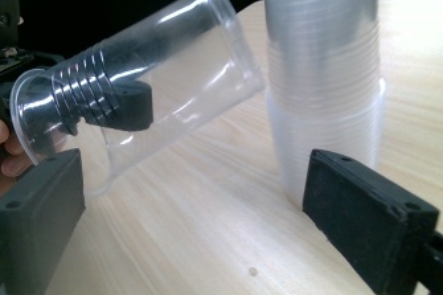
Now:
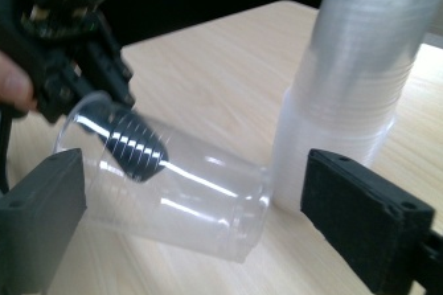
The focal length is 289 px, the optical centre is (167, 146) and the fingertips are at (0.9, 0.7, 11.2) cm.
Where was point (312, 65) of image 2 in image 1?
[279, 60]
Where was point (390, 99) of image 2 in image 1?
[371, 66]
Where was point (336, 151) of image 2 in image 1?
[336, 144]
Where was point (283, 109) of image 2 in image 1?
[269, 109]
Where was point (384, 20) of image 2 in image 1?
out of view
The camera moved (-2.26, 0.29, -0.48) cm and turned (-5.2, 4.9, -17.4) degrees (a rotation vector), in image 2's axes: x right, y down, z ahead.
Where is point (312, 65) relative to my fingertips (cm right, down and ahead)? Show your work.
In image 1: (279, 60)
Lens distortion: small
Corrected for the turn = (279, 60) rotated by (5.2, -4.9, 17.4) degrees = (278, 68)
Shift in x = 278 − 312 = -34 px
Pixels from centre = 278 − 167 = 111 px
Depth = (focal length × move right − pixels from centre × move ahead) / shift = (289 × (-2.26) − 111 × (-0.48)) / (-34) = (-653.14 − (-53.28)) / (-34) = -599.86 / (-34) = 17.6 cm
Right of the camera = (x − centre x) × depth / focal length = (312 − 167) × 17.6 / 289 = 8.8 cm
Down from the camera = (y − centre y) × depth / focal length = (65 − 146) × 17.6 / 289 = -4.9 cm
Offset = (right, down, depth) − fingertips = (8.8, -4.9, 17.6) − (0.9, 0.7, 11.2) = (7.9, -5.6, 6.4) cm
If I closed now, would that point be between the fingertips? no
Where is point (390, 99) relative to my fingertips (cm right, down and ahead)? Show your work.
In image 1: (371, 66)
Lens distortion: small
Corrected for the turn = (371, 66) rotated by (5.2, -4.9, 17.4) degrees = (357, 102)
Shift in x = 357 − 390 = -33 px
Pixels from centre = 357 − 167 = 190 px
Depth = (focal length × move right − pixels from centre × move ahead) / shift = (289 × (-2.26) − 190 × (-0.48)) / (-33) = (-653.14 − (-91.2)) / (-33) = -561.94 / (-33) = 17.0 cm
Right of the camera ≈ 13.3 cm
Down from the camera ≈ -2.8 cm
Offset = (right, down, depth) − fingertips = (13.3, -2.8, 17.0) − (0.9, 0.7, 11.2) = (12.4, -3.5, 5.8) cm
If I closed now, would that point be between the fingertips? no
